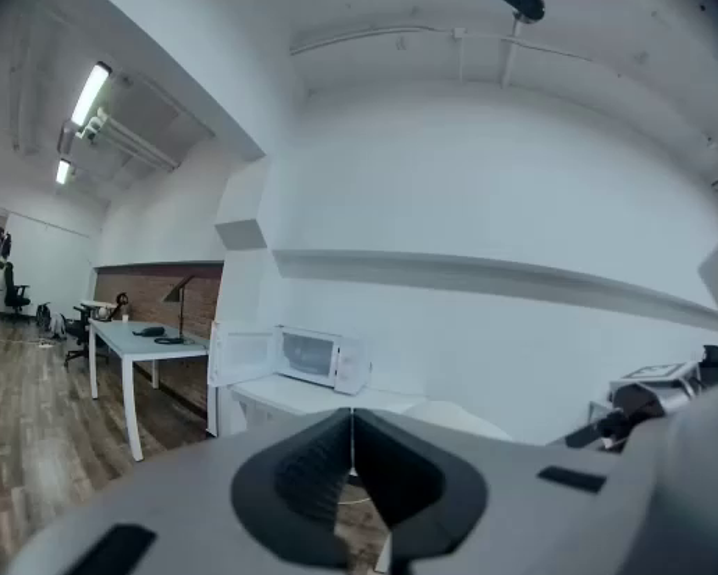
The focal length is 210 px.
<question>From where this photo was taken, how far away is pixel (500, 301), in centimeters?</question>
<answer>Approx. 106.3 centimeters</answer>
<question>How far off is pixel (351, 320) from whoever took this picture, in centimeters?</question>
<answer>Approx. 124.6 centimeters</answer>
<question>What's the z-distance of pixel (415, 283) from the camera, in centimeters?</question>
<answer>Approx. 120.1 centimeters</answer>
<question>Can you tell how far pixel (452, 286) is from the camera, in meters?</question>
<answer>Approx. 1.146 meters</answer>
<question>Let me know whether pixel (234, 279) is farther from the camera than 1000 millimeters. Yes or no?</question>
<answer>Yes</answer>
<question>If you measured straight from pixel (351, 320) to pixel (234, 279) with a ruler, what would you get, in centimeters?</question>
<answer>Approx. 85.5 centimeters</answer>
